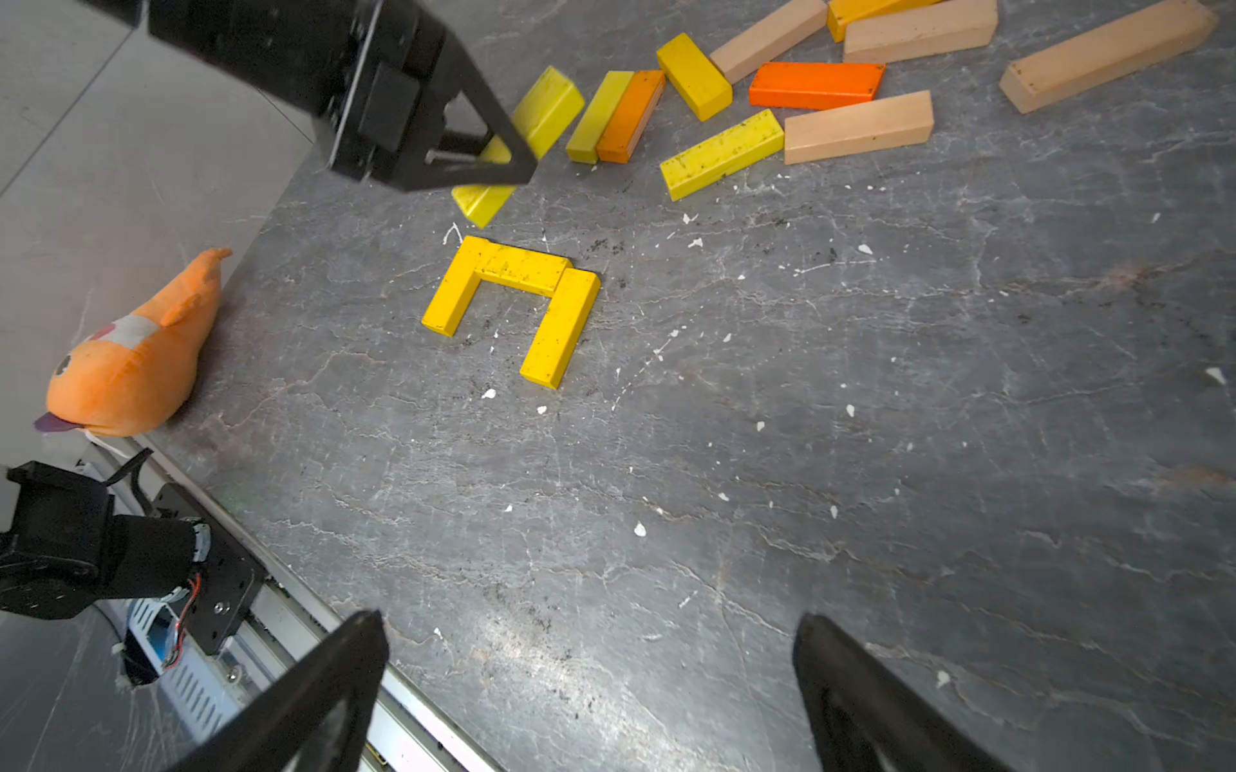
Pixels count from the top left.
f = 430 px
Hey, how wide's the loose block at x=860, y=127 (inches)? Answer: Approx. 1.3 inches
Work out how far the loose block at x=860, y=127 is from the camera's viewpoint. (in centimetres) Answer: Approx. 30.1 centimetres
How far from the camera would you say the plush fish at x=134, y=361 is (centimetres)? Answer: Approx. 44.0 centimetres
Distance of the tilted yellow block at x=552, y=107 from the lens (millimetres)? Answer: Approx. 236 millimetres
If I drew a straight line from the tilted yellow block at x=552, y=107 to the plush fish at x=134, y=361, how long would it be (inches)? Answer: Approx. 19.9 inches
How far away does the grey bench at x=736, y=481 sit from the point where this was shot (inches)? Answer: Approx. 10.4 inches
